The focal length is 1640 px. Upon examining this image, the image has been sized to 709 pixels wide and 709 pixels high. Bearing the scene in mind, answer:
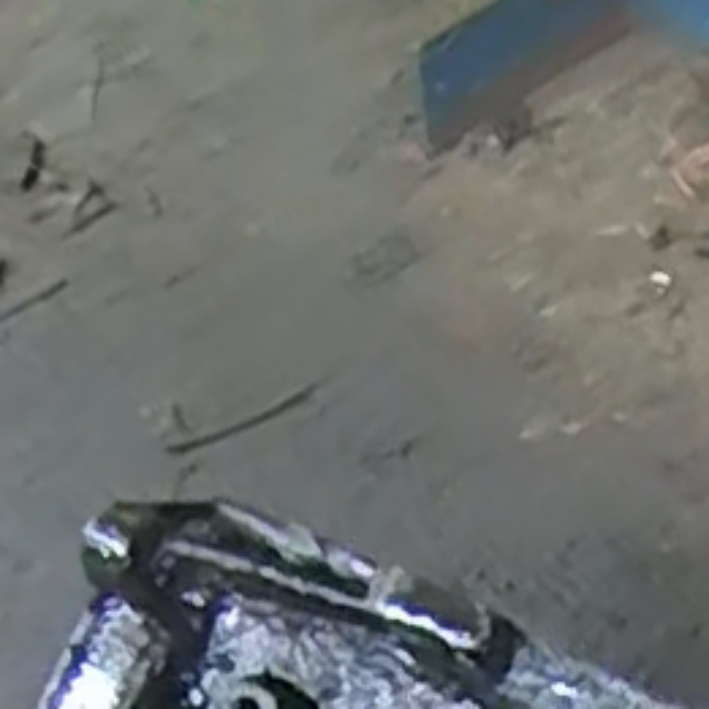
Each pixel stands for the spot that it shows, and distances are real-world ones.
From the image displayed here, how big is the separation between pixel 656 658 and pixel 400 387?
1.076ft

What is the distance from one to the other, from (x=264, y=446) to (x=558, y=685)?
723mm

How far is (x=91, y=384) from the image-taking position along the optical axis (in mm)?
1324

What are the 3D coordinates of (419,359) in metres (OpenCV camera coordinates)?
(0.051, 0.005, 1.279)

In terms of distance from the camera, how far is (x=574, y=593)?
107.2 cm

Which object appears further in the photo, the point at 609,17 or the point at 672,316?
the point at 609,17

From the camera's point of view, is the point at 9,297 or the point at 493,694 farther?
the point at 9,297

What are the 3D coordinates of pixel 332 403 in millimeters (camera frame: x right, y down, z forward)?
(-16, 38, 1264)

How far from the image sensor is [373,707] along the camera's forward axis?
1.795ft

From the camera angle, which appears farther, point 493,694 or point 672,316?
point 672,316

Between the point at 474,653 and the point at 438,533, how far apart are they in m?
0.606

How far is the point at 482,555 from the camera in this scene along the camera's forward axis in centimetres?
110.0

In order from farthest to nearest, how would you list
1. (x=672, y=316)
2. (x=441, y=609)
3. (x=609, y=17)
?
(x=609, y=17), (x=672, y=316), (x=441, y=609)

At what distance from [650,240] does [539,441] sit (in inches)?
10.14

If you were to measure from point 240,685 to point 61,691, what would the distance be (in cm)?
6.0

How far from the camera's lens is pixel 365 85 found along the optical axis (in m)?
1.610

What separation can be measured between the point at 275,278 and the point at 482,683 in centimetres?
89.3

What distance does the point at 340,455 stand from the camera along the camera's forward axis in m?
1.195

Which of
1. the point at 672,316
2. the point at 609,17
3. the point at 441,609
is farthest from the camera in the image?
the point at 609,17

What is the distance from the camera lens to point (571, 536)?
1.095m

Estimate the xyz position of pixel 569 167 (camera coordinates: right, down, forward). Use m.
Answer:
(0.186, -0.161, 1.433)

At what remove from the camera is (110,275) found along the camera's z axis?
55.40 inches

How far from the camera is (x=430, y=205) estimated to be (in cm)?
144.6
